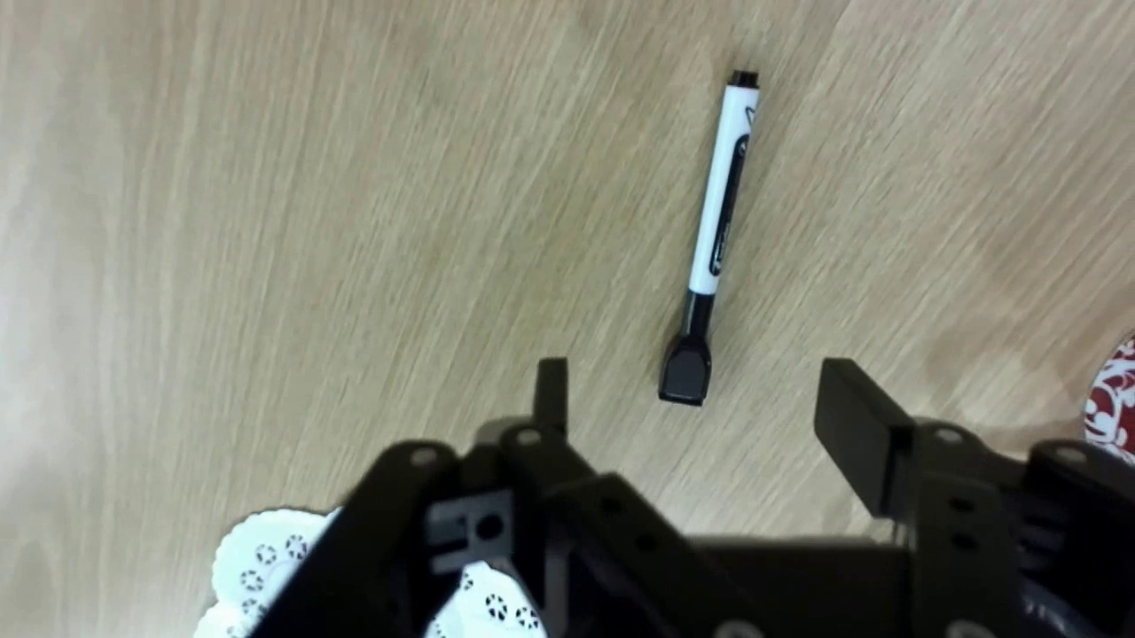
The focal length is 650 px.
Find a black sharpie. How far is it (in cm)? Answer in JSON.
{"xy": [715, 222], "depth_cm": 21.9}
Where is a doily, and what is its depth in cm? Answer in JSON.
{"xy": [257, 556], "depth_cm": 31.4}
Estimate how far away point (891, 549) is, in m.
0.096
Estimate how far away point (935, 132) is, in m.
0.204
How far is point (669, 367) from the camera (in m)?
0.240
